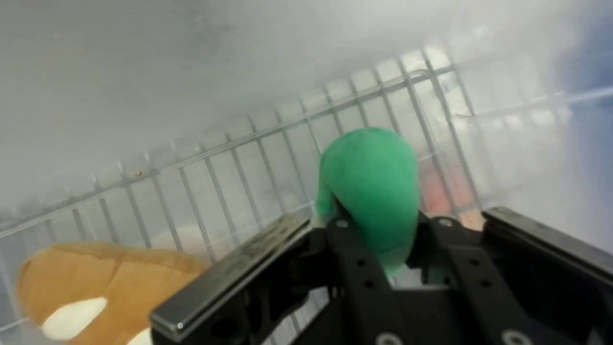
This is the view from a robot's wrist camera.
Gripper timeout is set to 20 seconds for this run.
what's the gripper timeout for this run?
The gripper timeout is 20 seconds.
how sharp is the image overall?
Soft and a bit blurry
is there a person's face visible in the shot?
No, there's no face in view.
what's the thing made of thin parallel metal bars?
It's a wire rack or basket.
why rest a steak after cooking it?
So it keeps more of its juices
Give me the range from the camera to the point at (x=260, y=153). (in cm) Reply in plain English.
By my estimate, the point at (x=260, y=153) is 25.1 cm from the camera.
